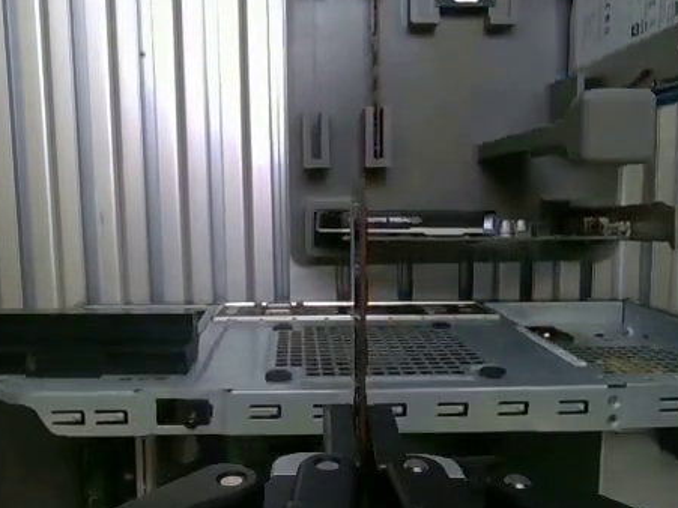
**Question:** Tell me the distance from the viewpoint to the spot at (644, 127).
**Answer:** About 9.2 in.

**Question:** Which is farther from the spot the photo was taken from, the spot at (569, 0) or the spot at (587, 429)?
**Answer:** The spot at (569, 0).

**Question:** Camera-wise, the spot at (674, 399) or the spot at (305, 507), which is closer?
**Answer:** Closer: the spot at (305, 507)

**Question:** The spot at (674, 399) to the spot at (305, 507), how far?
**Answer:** Estimated: 7.0 in.

